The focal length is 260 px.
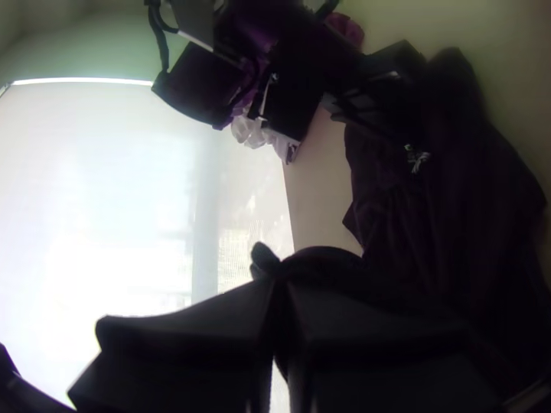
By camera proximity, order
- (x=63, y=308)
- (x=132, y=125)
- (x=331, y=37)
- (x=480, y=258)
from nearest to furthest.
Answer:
1. (x=480, y=258)
2. (x=331, y=37)
3. (x=63, y=308)
4. (x=132, y=125)

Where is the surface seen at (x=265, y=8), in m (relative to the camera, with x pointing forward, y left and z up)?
(0.155, 0.008, 0.146)

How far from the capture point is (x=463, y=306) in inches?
5.72

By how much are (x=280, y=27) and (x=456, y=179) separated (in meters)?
0.171

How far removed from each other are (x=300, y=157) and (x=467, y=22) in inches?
15.96

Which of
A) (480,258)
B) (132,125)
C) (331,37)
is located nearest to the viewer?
(480,258)

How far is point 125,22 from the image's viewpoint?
788 mm

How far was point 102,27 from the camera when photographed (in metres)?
0.754

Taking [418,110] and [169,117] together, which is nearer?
[418,110]

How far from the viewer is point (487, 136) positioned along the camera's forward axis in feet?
0.481

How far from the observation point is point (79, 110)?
0.687 meters

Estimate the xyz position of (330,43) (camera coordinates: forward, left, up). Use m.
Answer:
(0.172, -0.042, 0.125)

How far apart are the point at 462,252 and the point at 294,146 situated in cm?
43.2

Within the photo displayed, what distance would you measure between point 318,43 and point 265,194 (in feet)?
1.868

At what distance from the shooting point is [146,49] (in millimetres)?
832

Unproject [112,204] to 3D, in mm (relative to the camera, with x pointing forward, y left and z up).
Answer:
(605, 433, 7)

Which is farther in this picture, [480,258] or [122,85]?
[122,85]

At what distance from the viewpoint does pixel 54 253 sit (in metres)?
0.490

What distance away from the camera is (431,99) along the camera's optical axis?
0.182 metres

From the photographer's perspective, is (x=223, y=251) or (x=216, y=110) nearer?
(x=216, y=110)

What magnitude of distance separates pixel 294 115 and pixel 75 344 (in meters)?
0.662

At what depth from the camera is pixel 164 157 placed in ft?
2.353

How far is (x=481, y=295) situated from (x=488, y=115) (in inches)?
5.79
